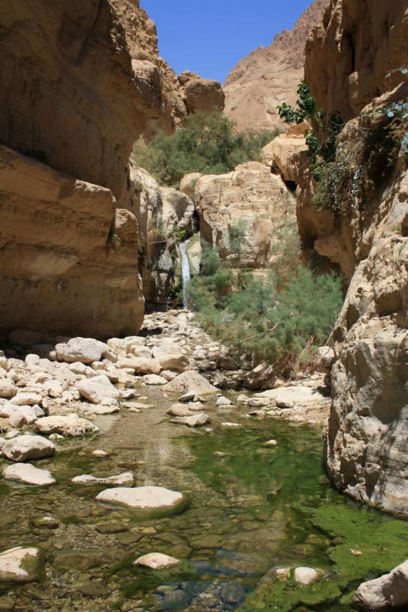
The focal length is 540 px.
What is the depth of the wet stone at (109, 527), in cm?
365.4
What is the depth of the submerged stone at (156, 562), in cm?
315.6
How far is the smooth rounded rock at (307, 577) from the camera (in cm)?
298.0
